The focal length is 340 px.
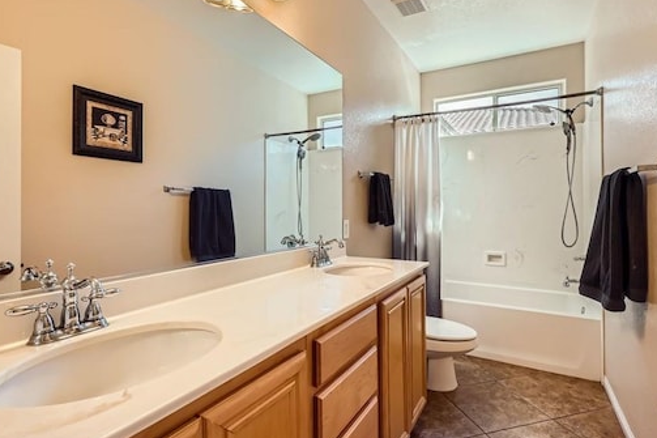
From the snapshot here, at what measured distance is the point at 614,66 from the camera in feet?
6.36

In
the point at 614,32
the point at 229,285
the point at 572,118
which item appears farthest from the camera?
the point at 572,118

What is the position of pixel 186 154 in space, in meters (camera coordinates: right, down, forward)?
(-0.51, -0.23, 1.23)

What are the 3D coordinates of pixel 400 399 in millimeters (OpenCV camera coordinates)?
(337, 834, 1577)

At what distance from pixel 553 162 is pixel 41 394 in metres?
3.66

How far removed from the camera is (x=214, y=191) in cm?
134

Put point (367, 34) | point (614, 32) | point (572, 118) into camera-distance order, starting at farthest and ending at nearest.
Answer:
point (572, 118) > point (367, 34) > point (614, 32)

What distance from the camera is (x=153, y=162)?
1118 millimetres

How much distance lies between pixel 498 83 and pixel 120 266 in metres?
3.56

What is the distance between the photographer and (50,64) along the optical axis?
88 cm

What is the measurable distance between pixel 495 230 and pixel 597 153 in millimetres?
1102

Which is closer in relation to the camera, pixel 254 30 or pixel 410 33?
pixel 254 30

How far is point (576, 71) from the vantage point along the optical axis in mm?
2965

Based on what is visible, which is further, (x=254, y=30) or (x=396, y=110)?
(x=396, y=110)

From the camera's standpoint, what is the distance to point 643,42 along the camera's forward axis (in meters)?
1.46

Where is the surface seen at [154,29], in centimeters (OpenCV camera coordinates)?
(-56, -62, 111)

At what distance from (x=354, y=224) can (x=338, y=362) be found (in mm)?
1341

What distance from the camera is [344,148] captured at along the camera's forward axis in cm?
217

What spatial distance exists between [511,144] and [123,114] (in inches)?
129

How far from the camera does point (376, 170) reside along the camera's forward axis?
105 inches

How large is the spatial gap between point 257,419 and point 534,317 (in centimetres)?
254

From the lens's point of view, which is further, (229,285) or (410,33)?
(410,33)

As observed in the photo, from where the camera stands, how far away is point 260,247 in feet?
5.23
